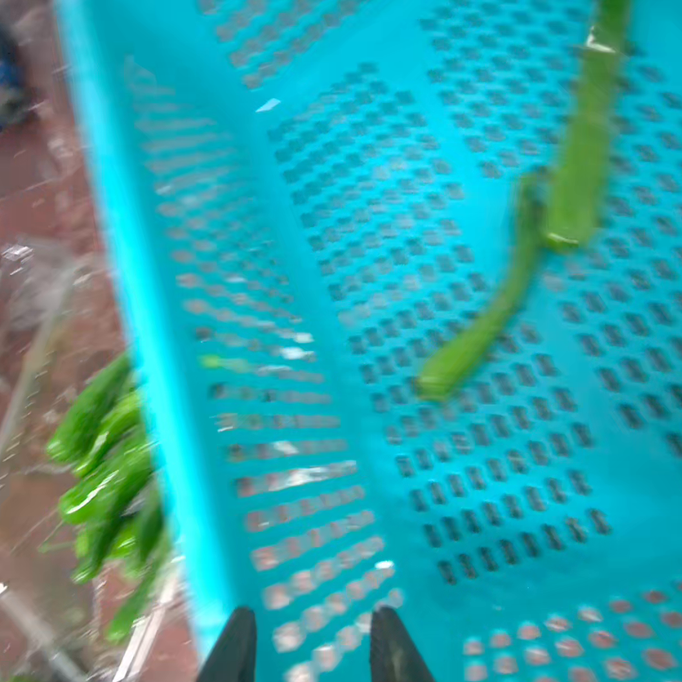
To put the green pepper located at x=451, y=364 dead centre, is aiming the camera a bit more to the right the correct fix? Format: JSON

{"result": "yes"}

If you were moving the teal basket located at x=644, y=536 instead, would you move it right or left, as the camera sees it, to put it dead centre? Format: JSON

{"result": "left"}

